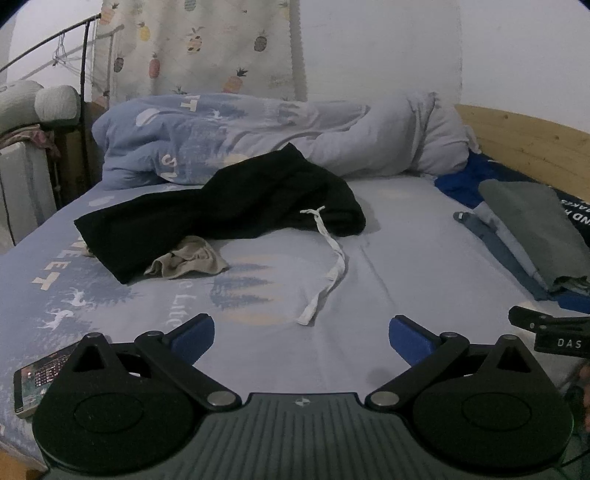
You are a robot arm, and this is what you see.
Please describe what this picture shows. The picture shows a black robotic gripper in front of a bed on which lie a dark garment, a rumpled blanket, a remote control and a pile of folded clothes.
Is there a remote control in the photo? Yes, a remote control lies near the left edge of the bed.
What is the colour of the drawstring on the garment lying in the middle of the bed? White
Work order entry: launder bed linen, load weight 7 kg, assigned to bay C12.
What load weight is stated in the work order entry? The stated load weight is 7 kg.
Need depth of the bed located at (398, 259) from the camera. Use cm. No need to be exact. 45 cm, roughly.
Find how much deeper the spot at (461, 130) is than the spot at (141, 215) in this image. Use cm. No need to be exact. The spot at (461, 130) sits 46 cm further back.
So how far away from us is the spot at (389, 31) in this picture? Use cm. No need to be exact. Approximately 111 cm.
